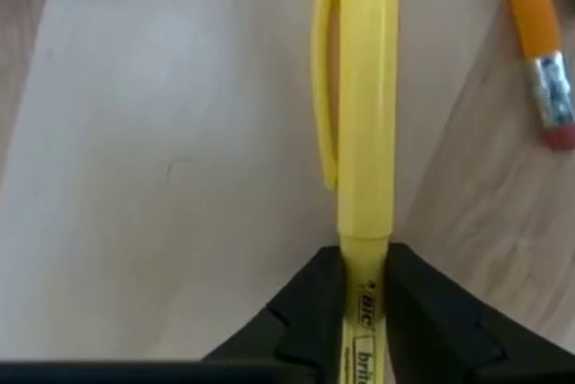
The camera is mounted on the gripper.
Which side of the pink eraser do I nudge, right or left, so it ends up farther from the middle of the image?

left

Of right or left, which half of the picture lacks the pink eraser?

left

